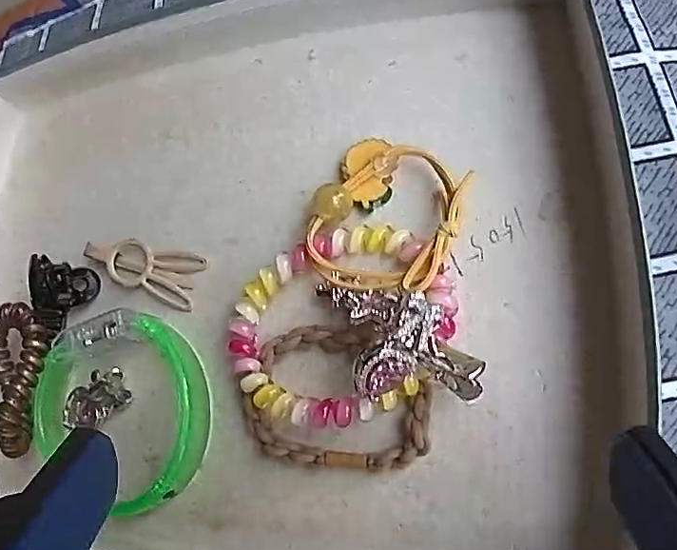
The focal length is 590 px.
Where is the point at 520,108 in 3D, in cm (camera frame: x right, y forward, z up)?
(6.3, 19.0, 5.7)

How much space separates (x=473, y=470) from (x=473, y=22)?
0.530 feet

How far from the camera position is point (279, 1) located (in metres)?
0.21

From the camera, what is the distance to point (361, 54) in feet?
0.71

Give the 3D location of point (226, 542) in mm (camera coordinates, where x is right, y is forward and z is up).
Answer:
(-38, 178, -89)

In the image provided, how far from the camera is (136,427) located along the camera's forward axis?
0.20 m

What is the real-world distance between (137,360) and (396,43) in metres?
0.16

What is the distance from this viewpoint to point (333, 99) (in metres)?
0.21

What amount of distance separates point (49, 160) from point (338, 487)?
0.21 m

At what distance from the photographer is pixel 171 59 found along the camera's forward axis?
24.6 cm

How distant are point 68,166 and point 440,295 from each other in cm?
18.8

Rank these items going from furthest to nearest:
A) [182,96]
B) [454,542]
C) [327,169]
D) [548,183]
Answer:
1. [182,96]
2. [327,169]
3. [548,183]
4. [454,542]

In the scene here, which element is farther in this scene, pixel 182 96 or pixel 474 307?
pixel 182 96

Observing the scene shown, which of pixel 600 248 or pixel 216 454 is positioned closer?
pixel 600 248

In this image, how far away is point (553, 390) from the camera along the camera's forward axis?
16.1cm

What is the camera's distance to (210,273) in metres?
0.21

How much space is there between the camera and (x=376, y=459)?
16.6cm

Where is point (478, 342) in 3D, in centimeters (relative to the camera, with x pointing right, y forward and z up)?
(4.2, 17.2, -2.0)

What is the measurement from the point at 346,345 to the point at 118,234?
0.370 feet

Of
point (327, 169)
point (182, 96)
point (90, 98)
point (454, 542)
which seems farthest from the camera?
point (90, 98)

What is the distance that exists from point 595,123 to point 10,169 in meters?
0.28

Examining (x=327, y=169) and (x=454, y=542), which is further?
(x=327, y=169)

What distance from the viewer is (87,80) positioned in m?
0.26
